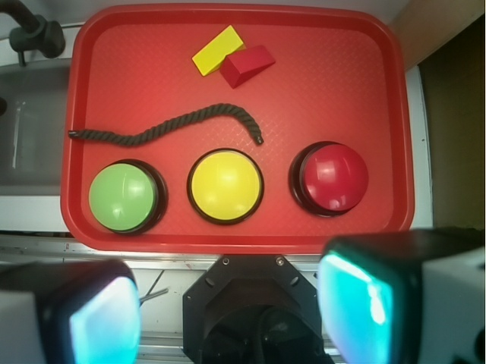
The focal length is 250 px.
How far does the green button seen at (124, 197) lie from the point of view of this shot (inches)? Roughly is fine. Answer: The green button seen at (124, 197) sits about 10 inches away.
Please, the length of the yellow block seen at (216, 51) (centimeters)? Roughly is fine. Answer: I'd guess 6 centimeters.
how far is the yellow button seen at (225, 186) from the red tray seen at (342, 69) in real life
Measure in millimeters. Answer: They're about 216 millimeters apart.
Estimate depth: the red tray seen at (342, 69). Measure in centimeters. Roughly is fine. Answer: 31 centimeters.
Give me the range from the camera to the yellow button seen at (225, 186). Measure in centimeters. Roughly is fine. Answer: Depth: 26 centimeters.
